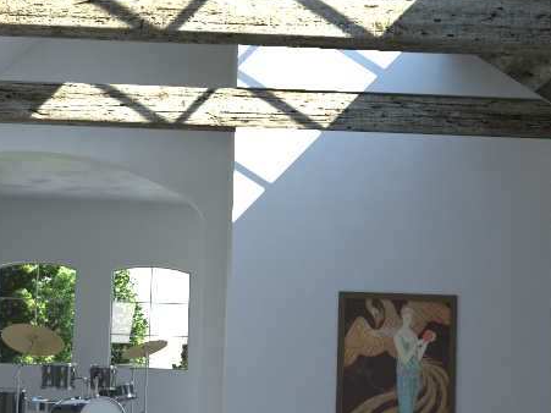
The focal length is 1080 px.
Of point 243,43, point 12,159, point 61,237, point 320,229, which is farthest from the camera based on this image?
point 61,237

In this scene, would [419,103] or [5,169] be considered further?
[5,169]

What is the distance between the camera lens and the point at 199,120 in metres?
6.80

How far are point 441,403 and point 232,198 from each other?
183 cm

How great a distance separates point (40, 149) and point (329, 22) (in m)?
3.67

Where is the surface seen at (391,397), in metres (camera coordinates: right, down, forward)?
(0.71, 1.18, 6.64)

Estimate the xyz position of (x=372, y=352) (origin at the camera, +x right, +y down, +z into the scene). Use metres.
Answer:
(0.59, 0.90, 6.67)

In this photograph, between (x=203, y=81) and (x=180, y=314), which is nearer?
(x=203, y=81)

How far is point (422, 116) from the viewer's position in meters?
6.91

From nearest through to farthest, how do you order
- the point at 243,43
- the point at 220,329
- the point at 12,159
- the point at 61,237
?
1. the point at 243,43
2. the point at 220,329
3. the point at 12,159
4. the point at 61,237

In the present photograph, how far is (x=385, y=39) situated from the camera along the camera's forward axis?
16.1 feet

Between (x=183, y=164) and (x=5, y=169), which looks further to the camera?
(x=5, y=169)

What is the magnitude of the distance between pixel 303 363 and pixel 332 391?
0.25m

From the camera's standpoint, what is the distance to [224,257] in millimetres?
7955

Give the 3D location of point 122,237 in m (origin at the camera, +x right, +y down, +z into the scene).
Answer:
(-1.85, 0.38, 13.07)

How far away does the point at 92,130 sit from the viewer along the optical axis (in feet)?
26.3

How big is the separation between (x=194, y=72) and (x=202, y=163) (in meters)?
0.68

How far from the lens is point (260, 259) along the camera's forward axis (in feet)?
22.0

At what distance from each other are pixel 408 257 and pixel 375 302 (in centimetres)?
35

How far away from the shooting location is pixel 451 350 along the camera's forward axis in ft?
22.0

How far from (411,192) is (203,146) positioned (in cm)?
189

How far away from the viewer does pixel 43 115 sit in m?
6.73

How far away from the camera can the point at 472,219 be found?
683cm
